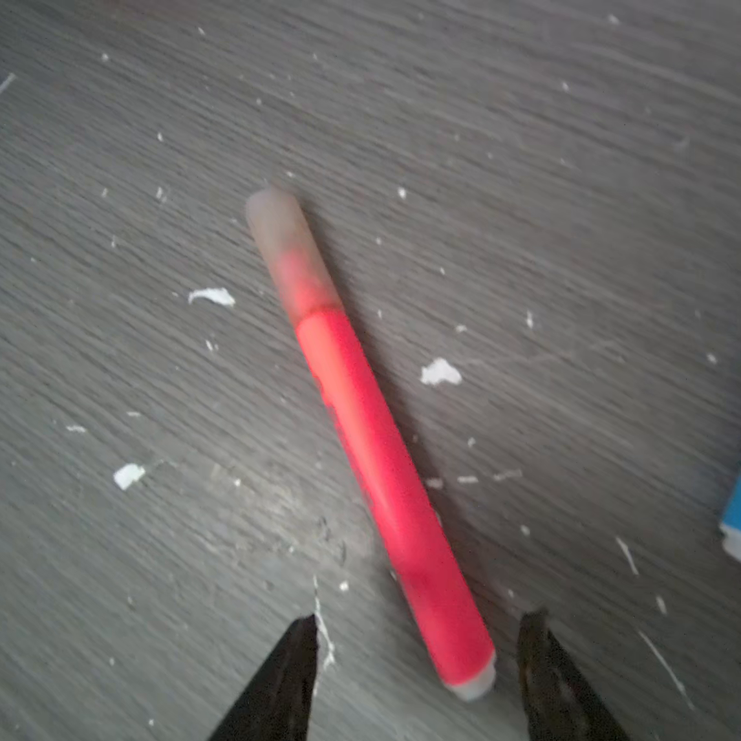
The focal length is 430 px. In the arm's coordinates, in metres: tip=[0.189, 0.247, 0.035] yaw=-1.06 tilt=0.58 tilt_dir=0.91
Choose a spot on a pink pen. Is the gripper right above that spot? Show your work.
Pink pen: at (436, 588)
Going straight down, the gripper lands at: (428, 615)
Gap right in the image ≈ 0.002 m
Gap up in the image ≈ 0.006 m
Image right, in the arm's axes = (cos(yaw), sin(yaw)) = (cos(-1.06), sin(-1.06)) = (0.489, -0.872)
Image up, in the arm's axes = (-sin(yaw), cos(yaw)) = (0.872, 0.489)
Move = gap right × image right + gap up × image up = 0.002 × (0.489, -0.872) + 0.006 × (0.872, 0.489) = (0.006, 0.001) m
Target = tip + move = (0.189, 0.247) + (0.006, 0.001) = (0.195, 0.248) m
Distance to move = √(0.006² + 0.001²) = 0.006 m
Lined up (within 0.02 m)? 0.006 < 0.02, so yes
